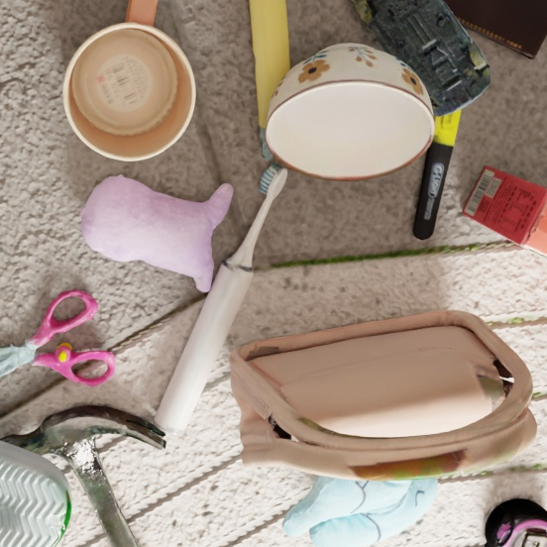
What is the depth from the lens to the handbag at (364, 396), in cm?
60.0
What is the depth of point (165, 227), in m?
0.64
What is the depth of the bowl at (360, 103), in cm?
63.2
